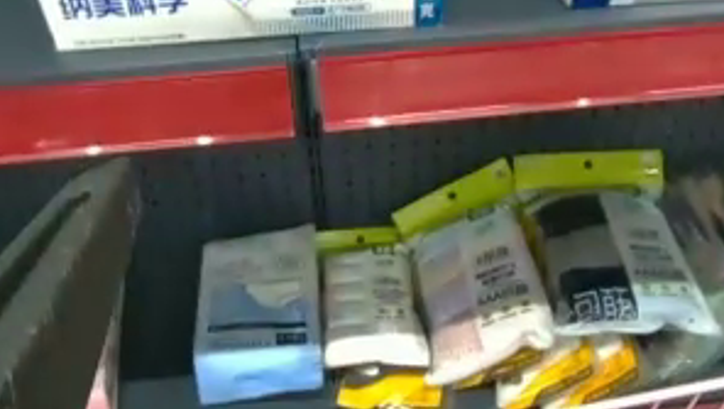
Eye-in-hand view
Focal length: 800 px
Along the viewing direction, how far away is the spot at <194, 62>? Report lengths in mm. 433 mm
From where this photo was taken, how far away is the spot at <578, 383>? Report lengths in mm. 731 mm
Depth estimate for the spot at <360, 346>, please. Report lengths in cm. 75.4 cm
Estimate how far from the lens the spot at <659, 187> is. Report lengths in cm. 84.0 cm
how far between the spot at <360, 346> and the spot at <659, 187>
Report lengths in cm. 35.7 cm
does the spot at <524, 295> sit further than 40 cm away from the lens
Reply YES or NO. YES
